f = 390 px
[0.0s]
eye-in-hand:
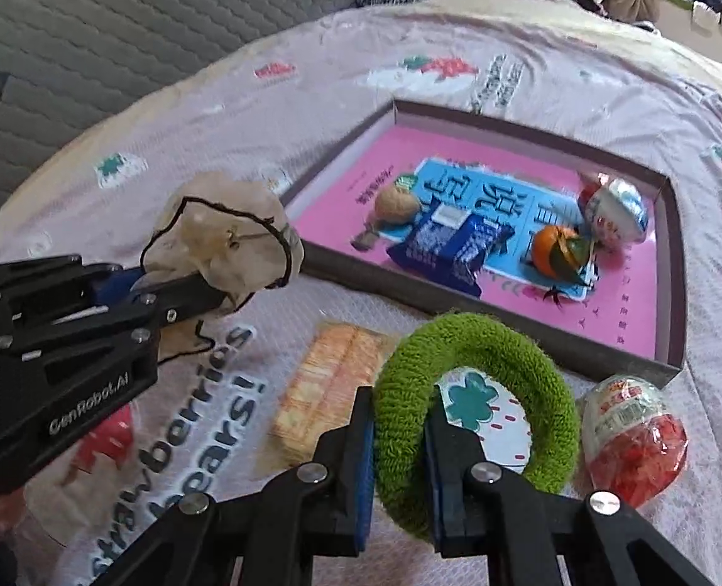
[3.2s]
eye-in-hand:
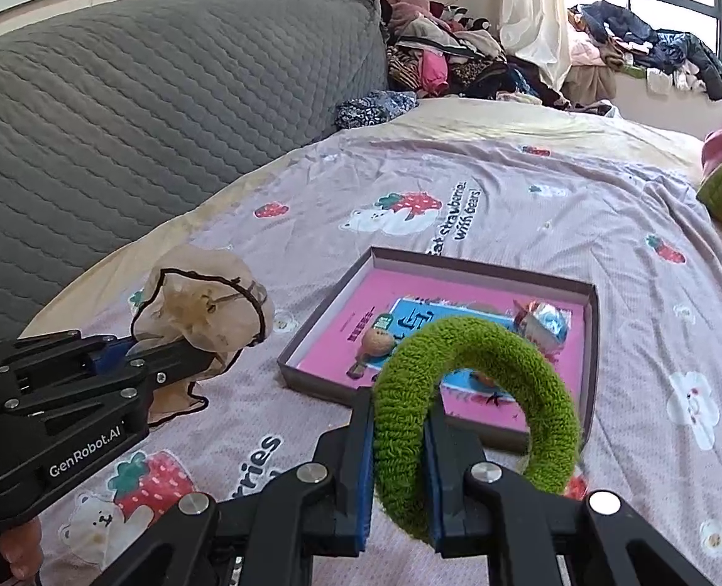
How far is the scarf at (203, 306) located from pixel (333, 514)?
The distance of the scarf at (203, 306) from pixel (333, 514) is about 12.1 cm.
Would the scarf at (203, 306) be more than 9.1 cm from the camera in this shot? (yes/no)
Yes
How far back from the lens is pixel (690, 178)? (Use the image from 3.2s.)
Pixel (690, 178) is at a depth of 69.2 cm.
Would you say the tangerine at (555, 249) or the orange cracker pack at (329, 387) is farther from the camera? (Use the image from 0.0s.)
In terms of distance to the camera, between the tangerine at (555, 249) and the orange cracker pack at (329, 387) the larger belongs to the tangerine.
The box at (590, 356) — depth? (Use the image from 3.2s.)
Judging by eye, the box at (590, 356) is 33.7 cm from the camera.
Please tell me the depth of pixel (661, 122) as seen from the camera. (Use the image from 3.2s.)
The estimated depth of pixel (661, 122) from the camera is 185.9 cm.
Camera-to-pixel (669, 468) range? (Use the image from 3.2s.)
The camera's distance to pixel (669, 468) comes out to 22.4 cm.
